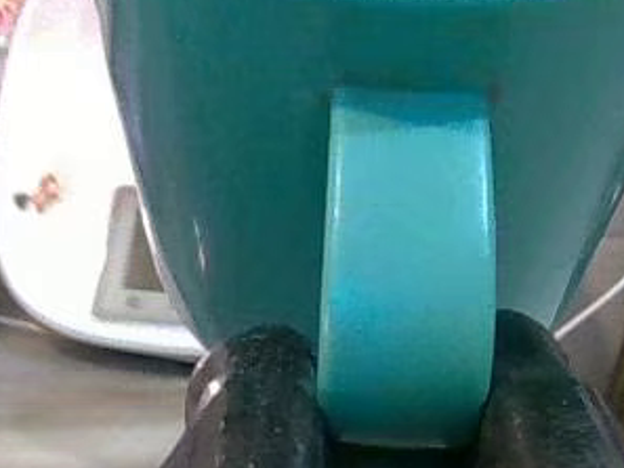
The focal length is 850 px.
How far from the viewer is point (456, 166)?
0.272ft

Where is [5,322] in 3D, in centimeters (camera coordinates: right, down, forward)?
(-19.9, 5.7, 55.0)

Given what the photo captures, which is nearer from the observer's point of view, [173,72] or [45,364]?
[173,72]

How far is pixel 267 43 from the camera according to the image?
8.8 centimetres

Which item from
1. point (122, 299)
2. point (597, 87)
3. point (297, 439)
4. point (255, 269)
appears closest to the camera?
point (297, 439)

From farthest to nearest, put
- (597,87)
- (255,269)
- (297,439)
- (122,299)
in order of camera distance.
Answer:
(122,299)
(255,269)
(597,87)
(297,439)

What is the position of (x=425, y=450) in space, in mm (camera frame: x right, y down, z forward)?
(11, 21, 82)

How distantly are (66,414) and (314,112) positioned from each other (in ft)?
1.261

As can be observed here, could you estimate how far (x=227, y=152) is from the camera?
102 mm

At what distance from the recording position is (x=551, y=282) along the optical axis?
12.2 cm

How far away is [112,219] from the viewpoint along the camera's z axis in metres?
0.514

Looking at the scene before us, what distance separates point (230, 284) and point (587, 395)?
61mm

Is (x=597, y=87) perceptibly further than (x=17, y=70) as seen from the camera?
No

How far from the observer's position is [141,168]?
0.411 feet

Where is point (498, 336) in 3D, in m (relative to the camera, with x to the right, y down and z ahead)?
(0.019, 0.011, 0.087)

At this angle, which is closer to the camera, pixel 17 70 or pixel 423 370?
pixel 423 370

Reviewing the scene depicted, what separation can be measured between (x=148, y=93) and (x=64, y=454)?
1.090 ft

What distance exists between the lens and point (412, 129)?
8.5 cm

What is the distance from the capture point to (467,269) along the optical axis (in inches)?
3.06

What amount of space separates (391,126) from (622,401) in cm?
74.2

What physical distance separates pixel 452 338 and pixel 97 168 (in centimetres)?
47.8

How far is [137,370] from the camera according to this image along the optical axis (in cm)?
49.6

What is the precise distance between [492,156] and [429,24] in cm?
1.8
